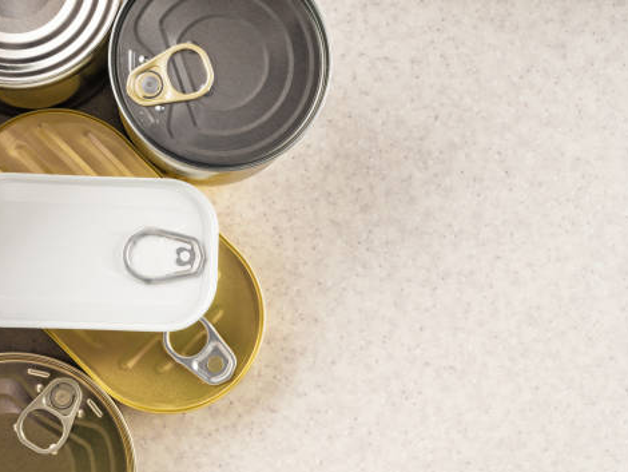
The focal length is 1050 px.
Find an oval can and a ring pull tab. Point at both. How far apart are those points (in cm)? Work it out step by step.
Oval can: pixel (128, 350), depth ≈ 44.8 cm
Ring pull tab: pixel (159, 80), depth ≈ 40.1 cm
Difference across the image ≈ 10.8 cm
Depth difference = 44.8 - 40.1 = 4.7 cm
Distance = √(difference across the image² + depth difference²) = √(10.8² + 4.7²) = 11.8 cm
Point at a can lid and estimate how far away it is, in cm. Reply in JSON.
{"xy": [86, 252], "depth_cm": 41.0}
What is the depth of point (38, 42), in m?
0.41
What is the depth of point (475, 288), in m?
0.49
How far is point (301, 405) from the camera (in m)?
0.49
